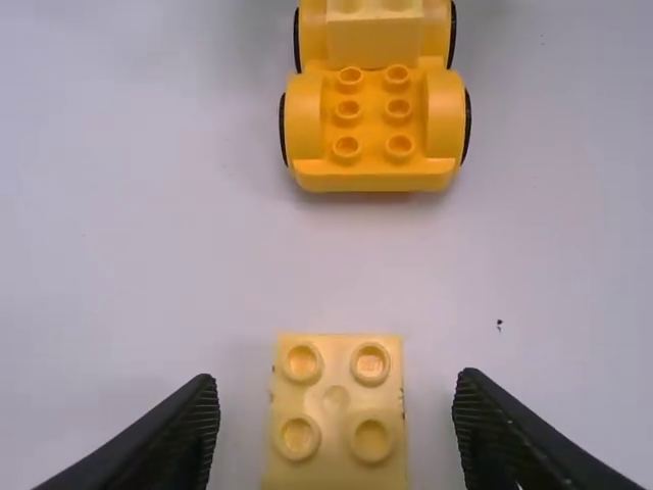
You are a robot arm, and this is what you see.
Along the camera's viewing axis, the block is 9 cm out.
